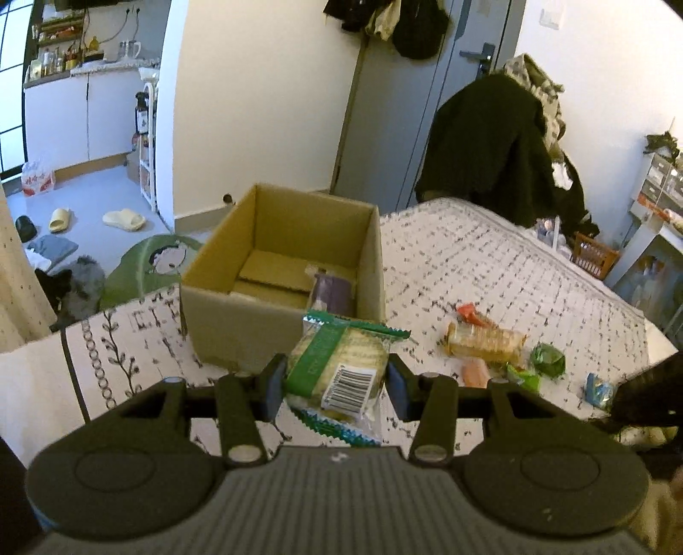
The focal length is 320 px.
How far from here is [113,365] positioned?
222 mm

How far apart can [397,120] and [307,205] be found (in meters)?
1.18

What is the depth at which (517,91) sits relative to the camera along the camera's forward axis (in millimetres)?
562

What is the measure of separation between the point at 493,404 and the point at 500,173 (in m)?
0.71

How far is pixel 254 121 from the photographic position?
1.16 m

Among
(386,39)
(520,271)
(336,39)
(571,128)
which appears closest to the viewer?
(520,271)

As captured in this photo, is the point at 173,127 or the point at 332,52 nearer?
the point at 173,127

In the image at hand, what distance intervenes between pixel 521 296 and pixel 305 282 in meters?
0.33

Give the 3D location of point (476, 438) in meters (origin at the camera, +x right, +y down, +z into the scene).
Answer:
(0.120, 0.134, 0.235)

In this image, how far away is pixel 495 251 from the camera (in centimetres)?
53.2

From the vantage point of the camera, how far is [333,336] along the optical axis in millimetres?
138

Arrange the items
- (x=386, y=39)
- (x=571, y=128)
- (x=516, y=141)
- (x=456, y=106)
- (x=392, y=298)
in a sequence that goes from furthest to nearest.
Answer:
1. (x=386, y=39)
2. (x=571, y=128)
3. (x=456, y=106)
4. (x=516, y=141)
5. (x=392, y=298)

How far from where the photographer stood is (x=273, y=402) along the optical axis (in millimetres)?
102

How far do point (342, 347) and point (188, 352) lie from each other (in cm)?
19.5

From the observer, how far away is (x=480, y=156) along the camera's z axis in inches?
25.52

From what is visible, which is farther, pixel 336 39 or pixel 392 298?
pixel 336 39

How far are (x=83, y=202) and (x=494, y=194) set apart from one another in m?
1.84

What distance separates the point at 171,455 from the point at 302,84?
146.7cm

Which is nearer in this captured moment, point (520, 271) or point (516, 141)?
point (520, 271)

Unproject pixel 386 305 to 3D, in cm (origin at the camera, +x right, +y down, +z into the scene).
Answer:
(5.7, 2.4, 37.4)

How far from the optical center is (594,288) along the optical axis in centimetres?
51.0

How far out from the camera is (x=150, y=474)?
1.82 inches

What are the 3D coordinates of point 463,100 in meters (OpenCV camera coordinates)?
(0.329, -0.486, 0.689)
